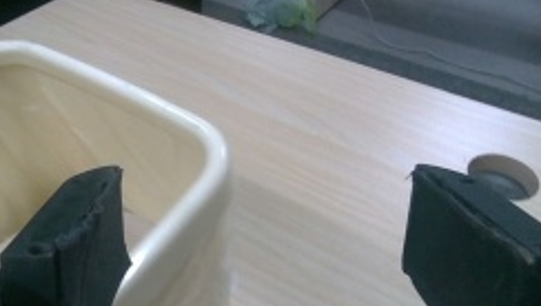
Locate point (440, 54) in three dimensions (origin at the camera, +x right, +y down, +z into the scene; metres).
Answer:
(0.561, -0.329, 1.677)

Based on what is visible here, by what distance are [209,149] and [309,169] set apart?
0.21 m

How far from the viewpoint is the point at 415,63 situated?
164.1 centimetres

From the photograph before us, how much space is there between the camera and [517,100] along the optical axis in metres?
1.51

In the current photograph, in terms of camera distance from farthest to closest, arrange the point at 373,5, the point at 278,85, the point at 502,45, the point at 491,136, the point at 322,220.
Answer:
the point at 373,5 → the point at 502,45 → the point at 278,85 → the point at 491,136 → the point at 322,220

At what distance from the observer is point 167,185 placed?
23.0cm

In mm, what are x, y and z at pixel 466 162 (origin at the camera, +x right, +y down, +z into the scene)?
(153, 8, 395)

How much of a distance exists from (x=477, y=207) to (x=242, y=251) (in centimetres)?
25.5

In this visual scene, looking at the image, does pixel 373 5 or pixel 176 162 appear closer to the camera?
pixel 176 162

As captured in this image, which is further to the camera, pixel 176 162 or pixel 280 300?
pixel 280 300

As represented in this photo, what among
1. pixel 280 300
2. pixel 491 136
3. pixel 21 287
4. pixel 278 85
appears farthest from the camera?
pixel 278 85

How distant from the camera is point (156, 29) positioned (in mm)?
540

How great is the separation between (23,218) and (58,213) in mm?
242

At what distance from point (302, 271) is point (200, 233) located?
16.2cm

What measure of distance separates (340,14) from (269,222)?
1.65 metres

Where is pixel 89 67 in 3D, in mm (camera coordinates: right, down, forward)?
(-84, -40, 218)

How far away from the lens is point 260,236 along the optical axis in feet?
1.10

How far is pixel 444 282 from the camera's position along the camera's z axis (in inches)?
3.48

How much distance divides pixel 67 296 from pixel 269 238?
27.3cm

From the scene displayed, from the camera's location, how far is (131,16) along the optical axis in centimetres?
56.2

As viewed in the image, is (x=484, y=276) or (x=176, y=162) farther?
(x=176, y=162)

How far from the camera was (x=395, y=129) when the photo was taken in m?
0.42

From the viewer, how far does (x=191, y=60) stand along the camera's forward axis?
49.6cm
